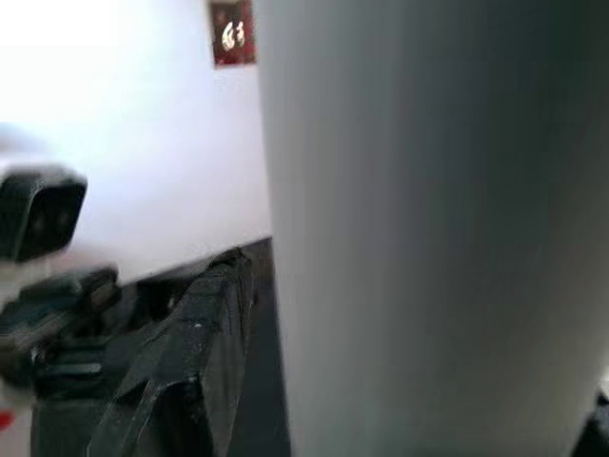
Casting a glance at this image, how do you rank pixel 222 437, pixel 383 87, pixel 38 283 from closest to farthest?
1. pixel 383 87
2. pixel 222 437
3. pixel 38 283

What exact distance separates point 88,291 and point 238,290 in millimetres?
104

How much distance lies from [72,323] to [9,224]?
0.044 m

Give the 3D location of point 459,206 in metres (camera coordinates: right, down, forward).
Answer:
(0.018, -0.002, 0.045)

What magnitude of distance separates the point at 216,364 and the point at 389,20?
2.29 inches

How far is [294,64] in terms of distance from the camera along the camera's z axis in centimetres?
4.8

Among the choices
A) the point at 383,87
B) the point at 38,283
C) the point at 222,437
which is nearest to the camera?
the point at 383,87

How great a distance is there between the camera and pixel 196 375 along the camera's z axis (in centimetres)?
6.1

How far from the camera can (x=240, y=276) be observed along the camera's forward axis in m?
0.091

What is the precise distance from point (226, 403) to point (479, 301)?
1.88 inches

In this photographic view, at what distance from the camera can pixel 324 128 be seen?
0.049m

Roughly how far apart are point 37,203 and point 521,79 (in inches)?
6.48

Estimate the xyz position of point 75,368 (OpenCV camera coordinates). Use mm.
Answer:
(-79, 50, 130)

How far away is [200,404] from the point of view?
0.061 meters

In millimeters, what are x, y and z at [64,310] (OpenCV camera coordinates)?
(-92, 33, 145)

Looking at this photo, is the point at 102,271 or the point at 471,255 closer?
the point at 471,255

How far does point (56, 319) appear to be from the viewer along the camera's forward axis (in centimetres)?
14.0

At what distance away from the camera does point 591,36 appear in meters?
0.037

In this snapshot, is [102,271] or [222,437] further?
[102,271]

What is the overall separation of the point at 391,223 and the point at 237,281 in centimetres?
4.9

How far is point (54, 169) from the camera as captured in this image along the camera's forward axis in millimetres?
166

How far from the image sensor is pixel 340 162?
0.161 feet
